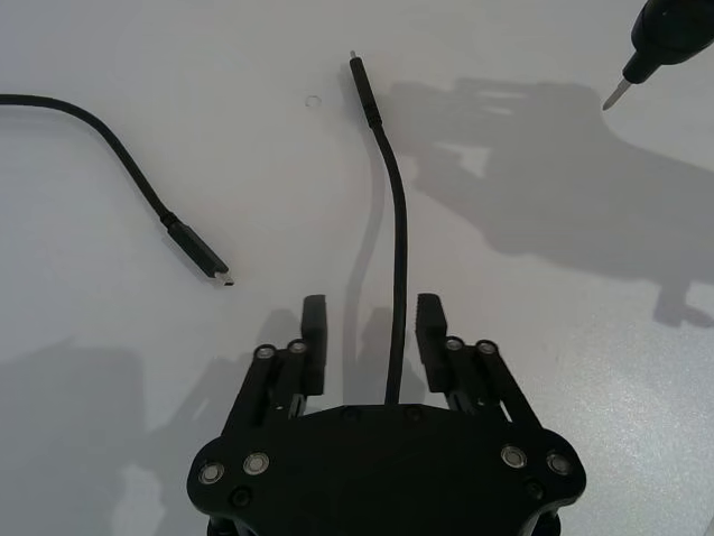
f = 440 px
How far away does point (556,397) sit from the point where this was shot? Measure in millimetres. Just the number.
182
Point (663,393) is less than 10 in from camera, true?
Yes.
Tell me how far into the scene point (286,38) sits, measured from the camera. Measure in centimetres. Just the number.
23.3
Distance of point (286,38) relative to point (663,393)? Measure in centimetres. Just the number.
24.8
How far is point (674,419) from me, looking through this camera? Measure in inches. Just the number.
7.3
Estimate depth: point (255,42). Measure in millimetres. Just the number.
229
